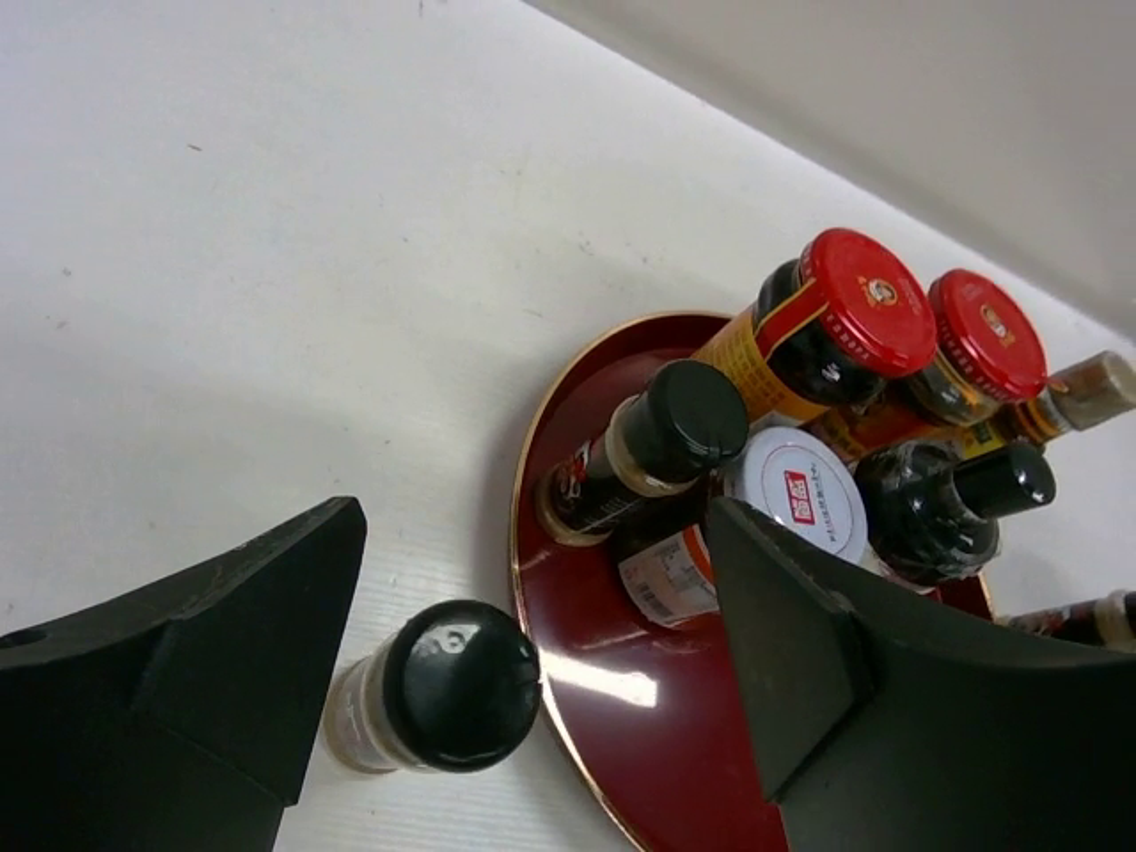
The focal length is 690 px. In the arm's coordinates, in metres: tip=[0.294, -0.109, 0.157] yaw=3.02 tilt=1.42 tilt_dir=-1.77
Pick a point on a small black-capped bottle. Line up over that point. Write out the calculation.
Small black-capped bottle: at (444, 700)
Going straight down, the gripper lands at: (368, 650)
Offset right in the image ≈ -0.003 m
Offset up in the image ≈ -0.034 m
Image right, in the arm's axes = (cos(yaw), sin(yaw)) = (cos(3.02), sin(3.02)) = (-0.993, 0.121)
Image up, in the arm's axes = (-sin(yaw), cos(yaw)) = (-0.121, -0.993)
Move = offset right · image right + offset up · image up = -0.003 · (-0.993, 0.121) + (-0.034) · (-0.121, -0.993) = (0.007, 0.033) m
Target = tip + move = (0.294, -0.109) + (0.007, 0.033) = (0.301, -0.076) m
Distance to move = √(0.007² + 0.033²) = 0.034 m
Lined up before the move (within 0.02 m)? 0.034 ≥ 0.02, so no
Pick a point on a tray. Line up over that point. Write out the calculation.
Tray: at (641, 696)
Going straight down, the gripper lands at: (368, 650)
Offset right in the image ≈ 0.120 m
Offset up in the image ≈ -0.010 m
Image right, in the arm's axes = (cos(yaw), sin(yaw)) = (cos(3.02), sin(3.02)) = (-0.993, 0.121)
Image up, in the arm's axes = (-sin(yaw), cos(yaw)) = (-0.121, -0.993)
Move = offset right · image right + offset up · image up = 0.120 · (-0.993, 0.121) + (-0.010) · (-0.121, -0.993) = (-0.118, 0.024) m
Target = tip + move = (0.294, -0.109) + (-0.118, 0.024) = (0.176, -0.085) m
Distance to move = √((-0.118)² + 0.024²) = 0.120 m
Lined up before the move (within 0.02 m)? 0.120 ≥ 0.02, so no
